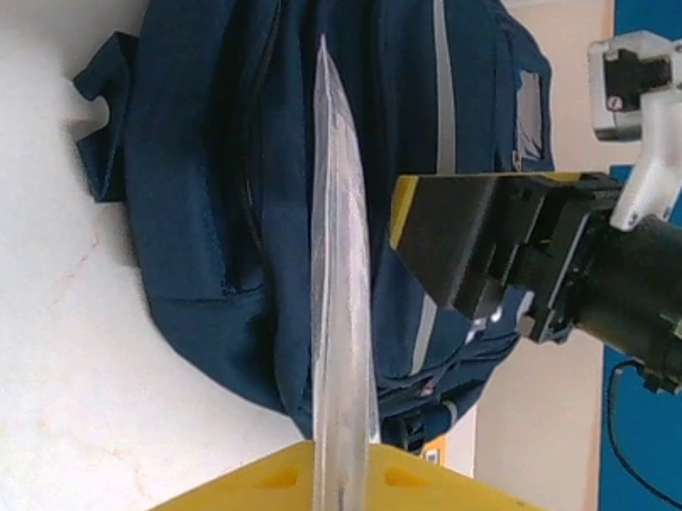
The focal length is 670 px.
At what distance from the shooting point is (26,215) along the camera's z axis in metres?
0.259

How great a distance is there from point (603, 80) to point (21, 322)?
24.7 centimetres

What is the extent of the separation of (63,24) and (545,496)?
2.365 feet

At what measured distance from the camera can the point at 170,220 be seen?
0.901ft

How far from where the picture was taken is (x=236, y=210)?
283 millimetres

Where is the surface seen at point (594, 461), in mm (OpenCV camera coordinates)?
(285, 230, 755)

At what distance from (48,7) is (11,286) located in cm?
11.3

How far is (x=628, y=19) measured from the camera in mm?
766

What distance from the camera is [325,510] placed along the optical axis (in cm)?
7.3

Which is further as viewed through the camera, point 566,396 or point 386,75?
point 566,396

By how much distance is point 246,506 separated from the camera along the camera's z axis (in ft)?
0.241

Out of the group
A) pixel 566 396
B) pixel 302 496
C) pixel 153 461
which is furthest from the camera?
pixel 566 396

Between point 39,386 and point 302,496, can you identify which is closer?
point 302,496

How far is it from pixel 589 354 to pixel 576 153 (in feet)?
0.771

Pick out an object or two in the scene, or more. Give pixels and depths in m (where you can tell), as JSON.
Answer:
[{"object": "booklet", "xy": [341, 335]}, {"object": "student bag", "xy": [215, 164], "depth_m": 0.275}]

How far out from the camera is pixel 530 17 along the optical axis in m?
0.819

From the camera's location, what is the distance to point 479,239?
0.264 meters

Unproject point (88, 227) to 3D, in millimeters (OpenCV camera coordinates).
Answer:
(-109, -12, 286)
